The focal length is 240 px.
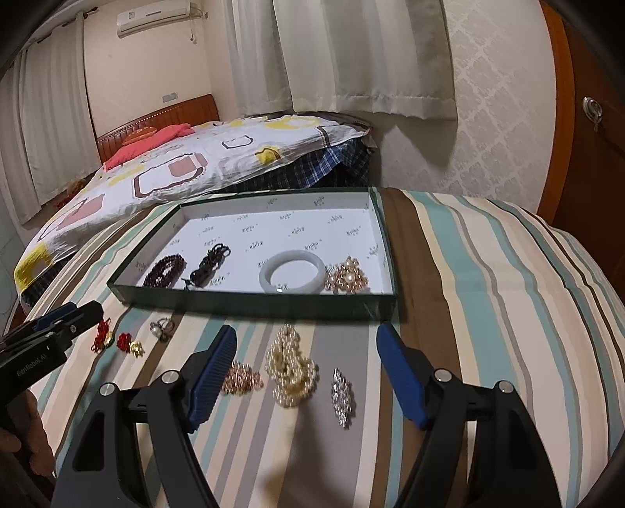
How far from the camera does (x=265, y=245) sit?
30.5cm

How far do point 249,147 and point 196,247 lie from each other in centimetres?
58.0

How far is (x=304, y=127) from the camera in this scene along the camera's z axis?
837mm

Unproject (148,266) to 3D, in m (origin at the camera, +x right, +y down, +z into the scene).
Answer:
(-0.232, -0.002, 0.302)

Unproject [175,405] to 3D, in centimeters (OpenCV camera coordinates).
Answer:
(-4.2, 4.5, 6.0)

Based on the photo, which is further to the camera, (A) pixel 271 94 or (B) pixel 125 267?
(A) pixel 271 94

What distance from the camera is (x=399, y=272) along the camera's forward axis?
0.793 ft

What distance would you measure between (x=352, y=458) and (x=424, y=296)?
6.30 inches

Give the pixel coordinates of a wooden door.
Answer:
[586, 156]

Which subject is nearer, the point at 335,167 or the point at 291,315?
the point at 291,315

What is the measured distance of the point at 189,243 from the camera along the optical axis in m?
0.337

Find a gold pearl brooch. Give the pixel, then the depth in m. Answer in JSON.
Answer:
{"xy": [348, 279], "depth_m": 0.220}

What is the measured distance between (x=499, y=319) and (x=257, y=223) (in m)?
0.340

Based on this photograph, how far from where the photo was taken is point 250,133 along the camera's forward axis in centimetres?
84.6

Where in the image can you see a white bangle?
(293, 272)

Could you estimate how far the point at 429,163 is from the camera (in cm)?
73.8

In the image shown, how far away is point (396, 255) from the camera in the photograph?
265mm

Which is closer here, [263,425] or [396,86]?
[263,425]

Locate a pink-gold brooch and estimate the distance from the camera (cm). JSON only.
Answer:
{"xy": [242, 377], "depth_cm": 16.9}

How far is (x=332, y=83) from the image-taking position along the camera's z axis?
739 mm

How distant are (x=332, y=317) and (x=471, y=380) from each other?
0.133m

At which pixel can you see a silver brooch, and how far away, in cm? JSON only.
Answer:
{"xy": [342, 393], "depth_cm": 15.4}
